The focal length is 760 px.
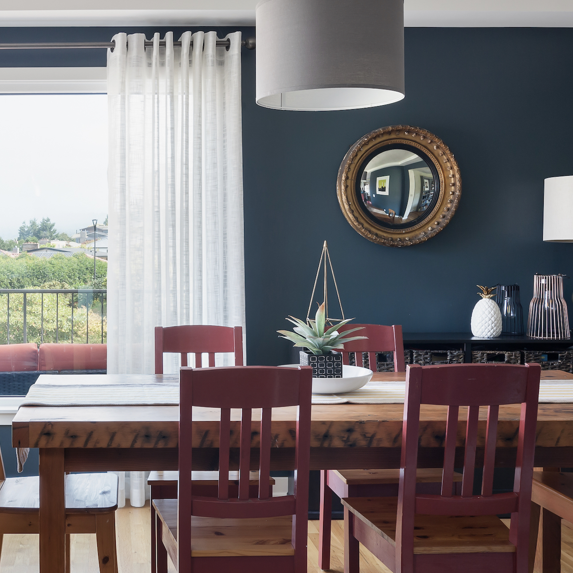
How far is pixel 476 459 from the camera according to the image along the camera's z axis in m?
2.31

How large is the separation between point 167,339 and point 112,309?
88cm

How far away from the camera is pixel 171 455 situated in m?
2.19

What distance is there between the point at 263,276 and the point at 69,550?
1801 mm

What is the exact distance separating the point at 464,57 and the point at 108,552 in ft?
10.7

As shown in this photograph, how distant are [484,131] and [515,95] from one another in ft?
0.87

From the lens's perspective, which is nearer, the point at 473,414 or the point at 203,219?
the point at 473,414

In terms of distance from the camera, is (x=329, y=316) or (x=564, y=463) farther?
(x=329, y=316)

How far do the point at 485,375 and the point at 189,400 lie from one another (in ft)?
2.52

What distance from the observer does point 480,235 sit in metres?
4.30

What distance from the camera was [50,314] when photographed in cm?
423

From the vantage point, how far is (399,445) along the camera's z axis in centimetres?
220

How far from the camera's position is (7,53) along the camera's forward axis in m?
4.05

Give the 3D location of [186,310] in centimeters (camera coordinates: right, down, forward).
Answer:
(-54, 13, 404)

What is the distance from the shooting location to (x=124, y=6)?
3872 millimetres

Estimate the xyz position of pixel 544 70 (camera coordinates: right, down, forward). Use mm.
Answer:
(1431, -1199, 4320)

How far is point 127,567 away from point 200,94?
2399 millimetres

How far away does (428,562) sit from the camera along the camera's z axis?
2.08 metres

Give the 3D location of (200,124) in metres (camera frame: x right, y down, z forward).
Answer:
(-0.46, -0.86, 4.04)

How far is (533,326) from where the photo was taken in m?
4.14

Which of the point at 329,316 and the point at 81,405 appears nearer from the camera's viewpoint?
the point at 81,405
